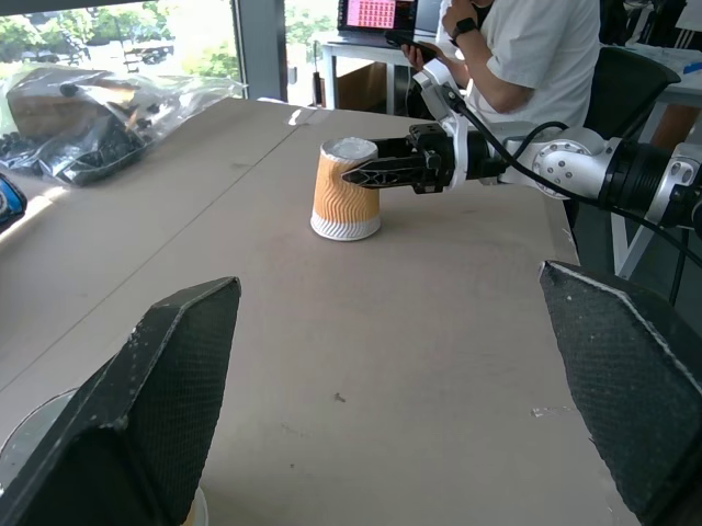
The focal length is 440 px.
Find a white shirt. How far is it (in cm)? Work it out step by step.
Location: (542, 41)
Endpoints: (491, 59), (596, 63)
Span in pixels = √((596 - 491)² + (63 - 59)²) = 105 px
Real span ≈ 23.2 cm
Depth = focal length × real span / span in pixels = 440 × 23.2 / 105 = 97.2 cm
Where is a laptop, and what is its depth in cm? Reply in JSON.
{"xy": [364, 19], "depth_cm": 153.4}
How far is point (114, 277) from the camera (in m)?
0.368
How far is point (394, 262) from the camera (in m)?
0.403
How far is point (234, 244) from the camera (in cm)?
41.7
